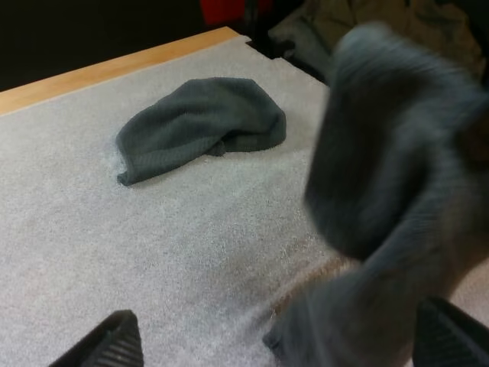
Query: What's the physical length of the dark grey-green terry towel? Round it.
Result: around 8 inches
